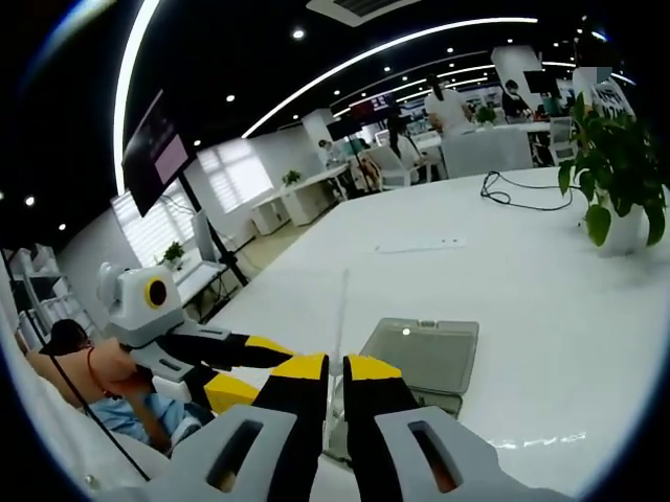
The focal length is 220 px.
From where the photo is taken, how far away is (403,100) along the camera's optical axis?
208.13 inches

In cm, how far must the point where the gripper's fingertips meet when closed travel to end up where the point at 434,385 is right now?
17.5

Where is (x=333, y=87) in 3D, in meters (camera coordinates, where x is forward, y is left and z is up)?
(4.395, 0.054, 4.256)

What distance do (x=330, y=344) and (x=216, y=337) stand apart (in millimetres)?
253

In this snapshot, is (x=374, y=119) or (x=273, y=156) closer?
(x=374, y=119)

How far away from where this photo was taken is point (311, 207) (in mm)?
4109

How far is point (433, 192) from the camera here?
843mm

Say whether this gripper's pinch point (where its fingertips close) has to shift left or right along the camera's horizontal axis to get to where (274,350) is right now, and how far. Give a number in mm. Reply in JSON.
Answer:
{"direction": "left", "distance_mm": 56}

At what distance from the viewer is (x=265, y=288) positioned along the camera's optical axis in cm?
72.5

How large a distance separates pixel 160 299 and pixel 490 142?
4.106 ft

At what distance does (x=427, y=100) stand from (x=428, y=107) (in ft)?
0.238

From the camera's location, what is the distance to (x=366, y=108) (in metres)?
2.239

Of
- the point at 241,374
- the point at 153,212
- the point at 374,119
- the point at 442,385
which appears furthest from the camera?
the point at 153,212

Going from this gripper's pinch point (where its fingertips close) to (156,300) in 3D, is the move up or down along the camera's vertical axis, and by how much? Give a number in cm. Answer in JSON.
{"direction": "up", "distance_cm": 2.3}

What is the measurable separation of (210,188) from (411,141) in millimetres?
4492

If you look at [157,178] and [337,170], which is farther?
[337,170]

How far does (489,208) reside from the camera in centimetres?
54.6

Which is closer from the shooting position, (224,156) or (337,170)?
(337,170)

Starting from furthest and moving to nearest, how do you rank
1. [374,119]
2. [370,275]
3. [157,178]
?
[374,119]
[157,178]
[370,275]

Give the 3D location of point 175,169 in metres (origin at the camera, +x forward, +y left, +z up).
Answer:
(0.608, 0.583, 0.315)

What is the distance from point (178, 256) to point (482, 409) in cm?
344.5

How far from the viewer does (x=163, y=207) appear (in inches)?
143.92

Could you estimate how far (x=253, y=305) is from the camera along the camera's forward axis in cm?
64.9

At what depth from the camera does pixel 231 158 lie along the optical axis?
15.738 ft

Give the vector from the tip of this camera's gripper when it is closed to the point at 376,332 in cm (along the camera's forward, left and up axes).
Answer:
(20.9, -6.1, -5.9)

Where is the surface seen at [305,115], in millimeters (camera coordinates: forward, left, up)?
(5486, 885, 4105)

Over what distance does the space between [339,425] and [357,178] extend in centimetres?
457.0
